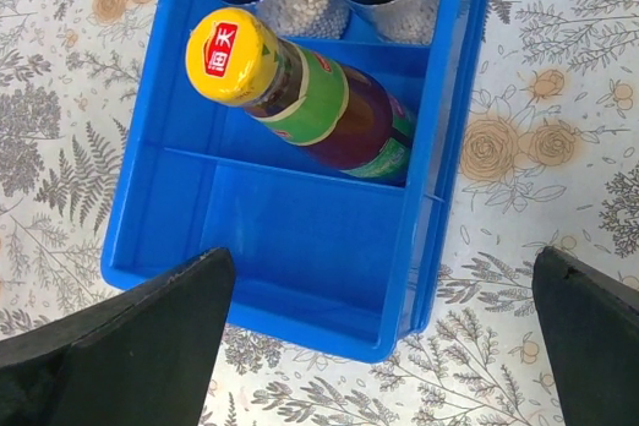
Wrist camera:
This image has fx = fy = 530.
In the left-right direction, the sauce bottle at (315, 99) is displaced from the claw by 27 millimeters to the left.
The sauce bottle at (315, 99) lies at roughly 214 millimeters from the camera.
